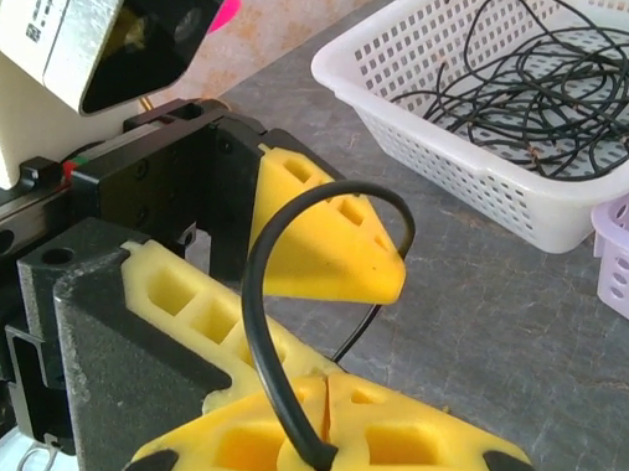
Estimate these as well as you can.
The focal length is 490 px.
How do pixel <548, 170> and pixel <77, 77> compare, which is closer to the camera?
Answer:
pixel <77, 77>
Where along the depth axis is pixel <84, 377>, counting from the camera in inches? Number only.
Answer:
3.9
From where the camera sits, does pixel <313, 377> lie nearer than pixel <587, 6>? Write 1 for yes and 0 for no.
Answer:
1
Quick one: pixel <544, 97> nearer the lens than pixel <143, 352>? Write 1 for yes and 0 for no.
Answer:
0
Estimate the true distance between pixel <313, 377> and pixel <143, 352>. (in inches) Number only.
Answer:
1.2
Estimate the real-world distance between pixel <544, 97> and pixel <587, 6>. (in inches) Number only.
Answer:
6.3
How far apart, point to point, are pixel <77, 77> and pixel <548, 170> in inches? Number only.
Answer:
13.8
